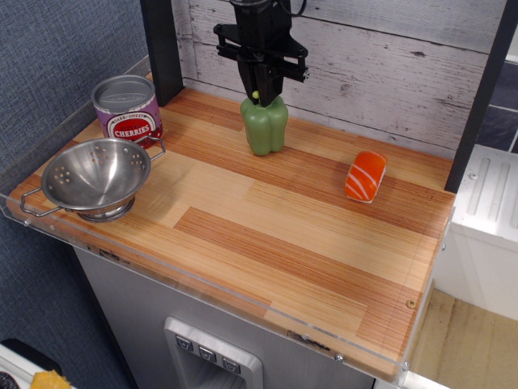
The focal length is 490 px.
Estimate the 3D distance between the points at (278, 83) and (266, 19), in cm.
7.6
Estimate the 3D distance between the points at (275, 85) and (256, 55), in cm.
3.6
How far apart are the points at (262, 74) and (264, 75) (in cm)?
0.2
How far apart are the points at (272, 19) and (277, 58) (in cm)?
3.6
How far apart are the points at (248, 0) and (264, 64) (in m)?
0.060
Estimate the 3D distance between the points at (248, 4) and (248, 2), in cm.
0.3
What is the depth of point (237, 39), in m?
0.450
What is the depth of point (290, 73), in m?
0.442
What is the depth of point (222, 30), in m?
0.463
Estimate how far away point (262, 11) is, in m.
0.412
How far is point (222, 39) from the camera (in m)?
0.473
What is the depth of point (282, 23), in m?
0.442
